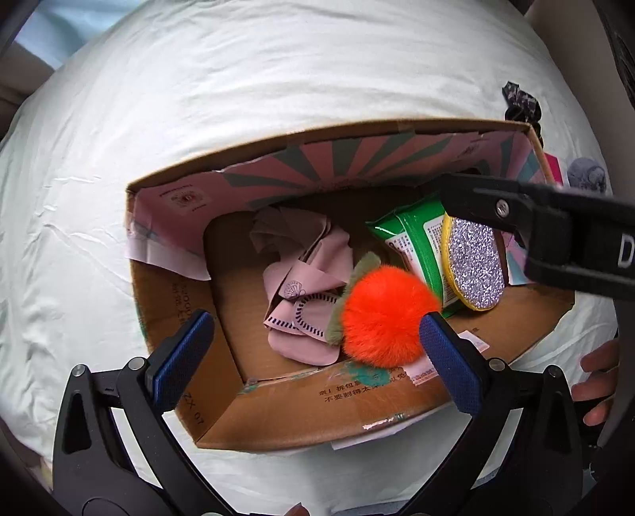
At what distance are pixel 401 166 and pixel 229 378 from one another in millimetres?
214

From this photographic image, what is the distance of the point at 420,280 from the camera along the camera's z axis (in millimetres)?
158

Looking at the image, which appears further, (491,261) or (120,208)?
(120,208)

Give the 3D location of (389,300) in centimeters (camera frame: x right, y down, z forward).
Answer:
(4.5, 3.4, 14.5)

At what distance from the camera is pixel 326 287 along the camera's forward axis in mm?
170

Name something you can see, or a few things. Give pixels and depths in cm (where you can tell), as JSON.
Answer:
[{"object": "open cardboard box", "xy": [302, 413], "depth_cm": 12.9}, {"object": "green wipes pack", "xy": [417, 246], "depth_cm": 17.0}, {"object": "crumpled pink cloth", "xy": [306, 286], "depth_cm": 16.7}, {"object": "fluffy orange pompom", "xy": [385, 318], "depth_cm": 14.3}, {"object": "black scrunchie", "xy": [520, 105]}]

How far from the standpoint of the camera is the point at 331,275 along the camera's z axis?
0.172 meters

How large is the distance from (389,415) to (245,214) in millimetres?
183

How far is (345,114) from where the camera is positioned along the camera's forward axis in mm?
217

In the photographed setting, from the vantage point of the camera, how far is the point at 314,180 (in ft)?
0.566

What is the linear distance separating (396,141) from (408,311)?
0.106 m

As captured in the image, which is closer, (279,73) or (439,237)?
(439,237)

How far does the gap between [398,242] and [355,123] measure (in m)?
0.093

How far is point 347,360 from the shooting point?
186mm

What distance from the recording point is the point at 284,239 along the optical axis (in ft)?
0.633

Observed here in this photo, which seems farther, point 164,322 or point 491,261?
point 491,261

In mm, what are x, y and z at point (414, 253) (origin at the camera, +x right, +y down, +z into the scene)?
(72, 6, 170)

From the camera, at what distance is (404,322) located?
0.141 meters
